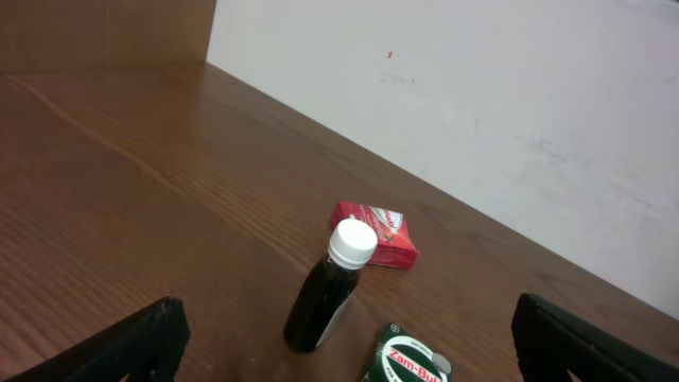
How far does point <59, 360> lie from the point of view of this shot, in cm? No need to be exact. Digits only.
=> 6
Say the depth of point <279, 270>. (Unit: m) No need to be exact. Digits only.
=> 0.33
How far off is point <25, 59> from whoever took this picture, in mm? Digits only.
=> 438
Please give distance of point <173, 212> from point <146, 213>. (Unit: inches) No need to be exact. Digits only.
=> 1
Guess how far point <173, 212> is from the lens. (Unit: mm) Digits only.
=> 337
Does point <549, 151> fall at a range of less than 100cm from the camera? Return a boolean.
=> True
